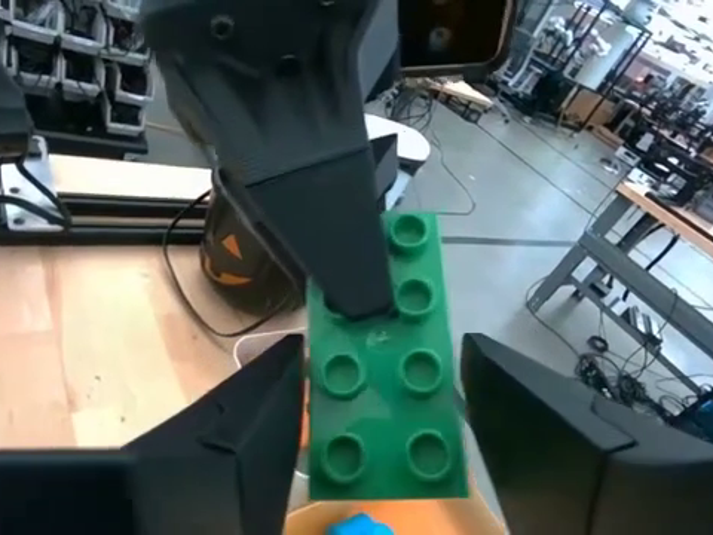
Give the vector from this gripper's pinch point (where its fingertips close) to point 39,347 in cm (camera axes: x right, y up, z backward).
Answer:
(-28.4, -5.1, -29.5)

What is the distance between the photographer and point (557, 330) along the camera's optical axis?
8.830 feet

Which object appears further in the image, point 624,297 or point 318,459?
point 624,297

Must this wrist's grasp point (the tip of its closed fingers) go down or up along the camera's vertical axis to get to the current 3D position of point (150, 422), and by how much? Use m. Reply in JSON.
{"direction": "down", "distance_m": 0.113}

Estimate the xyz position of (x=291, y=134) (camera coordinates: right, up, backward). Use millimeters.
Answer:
(-14, 29, -105)

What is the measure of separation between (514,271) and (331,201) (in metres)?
3.111

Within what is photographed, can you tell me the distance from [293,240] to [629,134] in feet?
21.009

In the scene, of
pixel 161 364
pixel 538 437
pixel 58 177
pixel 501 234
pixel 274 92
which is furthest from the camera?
pixel 501 234

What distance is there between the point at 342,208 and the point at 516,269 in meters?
3.146

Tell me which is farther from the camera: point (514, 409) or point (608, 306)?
point (608, 306)

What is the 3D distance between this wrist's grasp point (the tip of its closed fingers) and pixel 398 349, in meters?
0.012

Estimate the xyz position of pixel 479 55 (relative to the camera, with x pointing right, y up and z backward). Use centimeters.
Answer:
(4.3, 7.5, -17.1)

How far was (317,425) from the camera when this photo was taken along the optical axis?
0.304ft

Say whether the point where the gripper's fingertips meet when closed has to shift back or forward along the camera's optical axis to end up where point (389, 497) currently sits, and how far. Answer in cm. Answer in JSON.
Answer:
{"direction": "back", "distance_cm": 2.2}

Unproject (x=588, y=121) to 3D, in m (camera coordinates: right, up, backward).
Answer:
(2.744, 1.732, -5.756)

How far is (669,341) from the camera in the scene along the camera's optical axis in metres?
2.573

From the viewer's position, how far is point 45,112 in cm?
180.1

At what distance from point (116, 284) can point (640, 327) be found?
2.789m

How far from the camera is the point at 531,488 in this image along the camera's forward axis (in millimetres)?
77

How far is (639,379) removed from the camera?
2.545 meters

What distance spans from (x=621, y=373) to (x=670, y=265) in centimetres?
62.0

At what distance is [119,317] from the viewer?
46.6cm

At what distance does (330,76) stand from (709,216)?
2.822 meters

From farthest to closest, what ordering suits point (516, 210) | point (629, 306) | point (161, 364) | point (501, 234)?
1. point (516, 210)
2. point (501, 234)
3. point (629, 306)
4. point (161, 364)

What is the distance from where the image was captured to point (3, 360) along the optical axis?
1.252 ft

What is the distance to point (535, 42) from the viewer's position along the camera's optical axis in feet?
19.186
